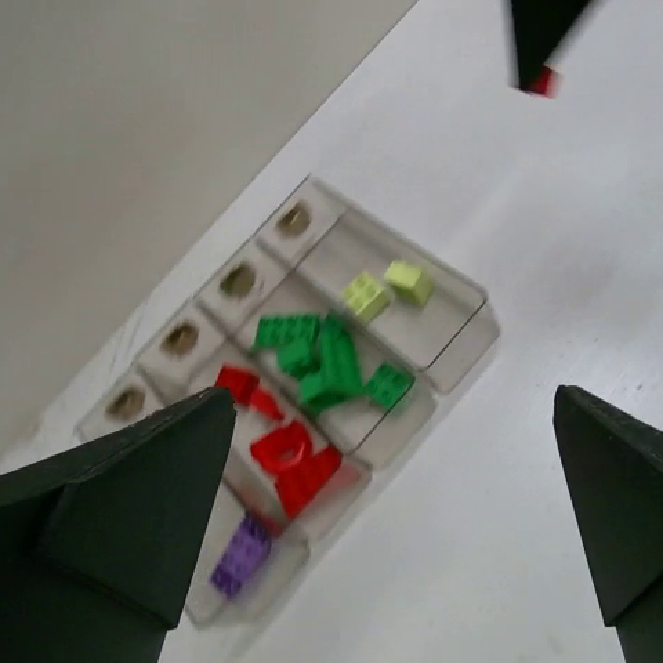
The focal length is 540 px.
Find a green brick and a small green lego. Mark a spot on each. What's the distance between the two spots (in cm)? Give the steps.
Green brick: pixel (278, 330), depth ≈ 51.2 cm
Small green lego: pixel (410, 282), depth ≈ 46.0 cm
Offset across the image ≈ 13.2 cm
Depth offset = 51.2 - 46.0 = 5.2 cm
Straight-line distance = sqrt(offset across the image^2 + depth offset^2) = sqrt(13.2^2 + 5.2^2) = 14.2 cm
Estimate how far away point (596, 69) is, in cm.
52.7
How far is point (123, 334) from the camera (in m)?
0.602
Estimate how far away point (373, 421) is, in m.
0.455
